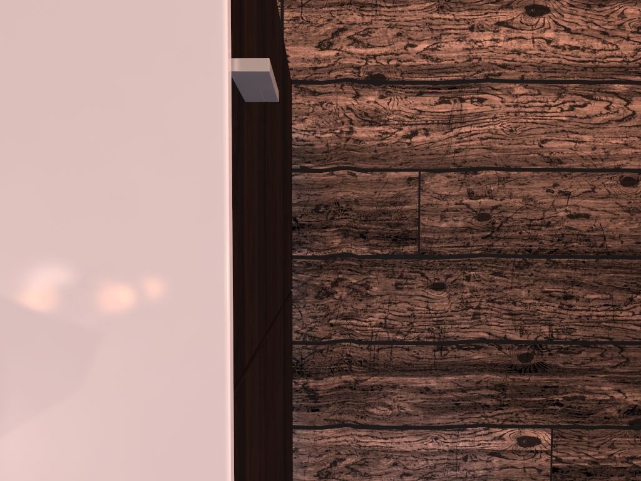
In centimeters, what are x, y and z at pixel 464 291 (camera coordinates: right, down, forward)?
(32, 6, 124)

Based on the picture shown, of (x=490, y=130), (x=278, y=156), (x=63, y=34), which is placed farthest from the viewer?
(x=490, y=130)

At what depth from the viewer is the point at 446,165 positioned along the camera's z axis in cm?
122

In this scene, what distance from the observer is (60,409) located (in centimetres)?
30

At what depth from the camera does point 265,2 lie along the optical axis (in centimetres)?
52

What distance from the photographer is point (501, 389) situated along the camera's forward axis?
1.25 m

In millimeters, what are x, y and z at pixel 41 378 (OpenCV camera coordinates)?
(-150, 62, 298)

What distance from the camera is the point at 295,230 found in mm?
1229

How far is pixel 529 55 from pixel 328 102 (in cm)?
46

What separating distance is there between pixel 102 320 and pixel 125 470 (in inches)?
3.3

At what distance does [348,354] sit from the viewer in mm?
1247

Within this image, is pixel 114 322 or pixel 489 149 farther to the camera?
pixel 489 149

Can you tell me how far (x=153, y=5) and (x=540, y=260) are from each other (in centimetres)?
111

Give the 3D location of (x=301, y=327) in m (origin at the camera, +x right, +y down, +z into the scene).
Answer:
(-0.04, 0.14, 1.24)

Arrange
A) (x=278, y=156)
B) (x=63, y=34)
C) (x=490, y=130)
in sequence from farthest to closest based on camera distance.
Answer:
(x=490, y=130) > (x=278, y=156) > (x=63, y=34)

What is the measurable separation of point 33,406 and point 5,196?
0.11 meters

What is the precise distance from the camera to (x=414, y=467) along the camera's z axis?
4.17 feet

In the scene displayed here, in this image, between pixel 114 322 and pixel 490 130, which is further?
pixel 490 130

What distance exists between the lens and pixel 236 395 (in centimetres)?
34

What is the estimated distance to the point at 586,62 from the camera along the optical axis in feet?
4.02

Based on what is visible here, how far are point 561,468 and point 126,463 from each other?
1224mm

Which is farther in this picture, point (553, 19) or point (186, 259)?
point (553, 19)

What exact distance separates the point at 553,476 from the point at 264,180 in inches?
43.9
